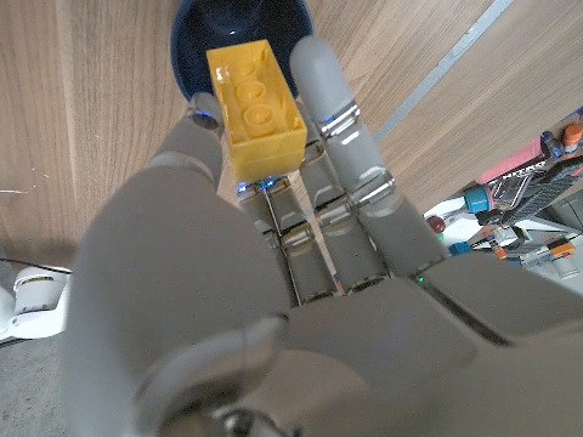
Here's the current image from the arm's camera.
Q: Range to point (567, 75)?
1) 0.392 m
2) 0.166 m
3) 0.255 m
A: 1
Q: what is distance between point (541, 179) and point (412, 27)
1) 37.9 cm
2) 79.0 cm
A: 2
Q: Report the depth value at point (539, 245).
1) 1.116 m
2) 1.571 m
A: 2
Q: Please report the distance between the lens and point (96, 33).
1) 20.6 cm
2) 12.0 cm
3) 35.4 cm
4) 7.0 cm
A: 1
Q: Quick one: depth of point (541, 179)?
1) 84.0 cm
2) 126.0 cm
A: 1
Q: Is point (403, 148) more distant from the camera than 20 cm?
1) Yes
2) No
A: 1
